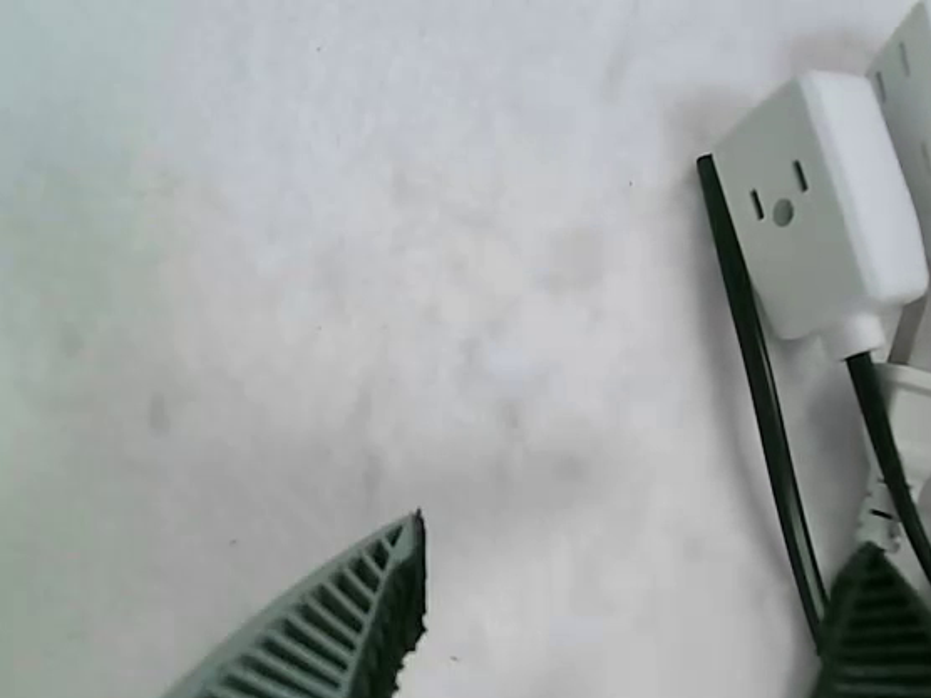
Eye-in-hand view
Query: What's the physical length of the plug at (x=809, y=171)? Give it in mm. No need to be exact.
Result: 51
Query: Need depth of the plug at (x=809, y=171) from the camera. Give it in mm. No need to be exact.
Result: 138
